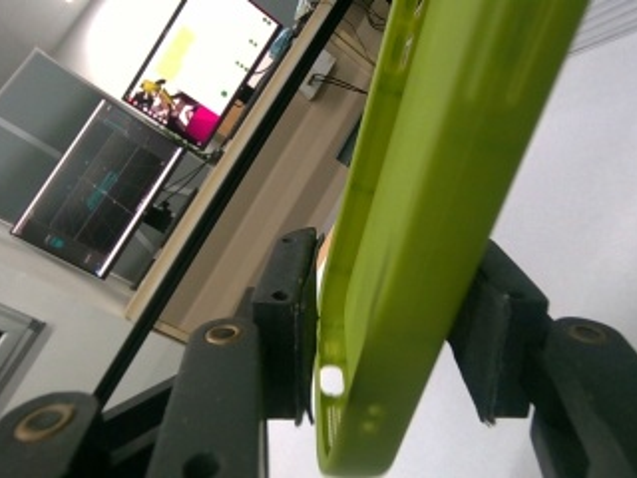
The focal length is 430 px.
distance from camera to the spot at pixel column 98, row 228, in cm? 172.9 cm.
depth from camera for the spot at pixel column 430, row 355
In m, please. 0.078 m.
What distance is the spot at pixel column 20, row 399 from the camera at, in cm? 126.4 cm.
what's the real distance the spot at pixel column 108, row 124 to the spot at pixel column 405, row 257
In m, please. 1.902 m.
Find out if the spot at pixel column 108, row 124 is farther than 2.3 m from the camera Nope.
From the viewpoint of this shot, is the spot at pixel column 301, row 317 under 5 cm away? Nope.
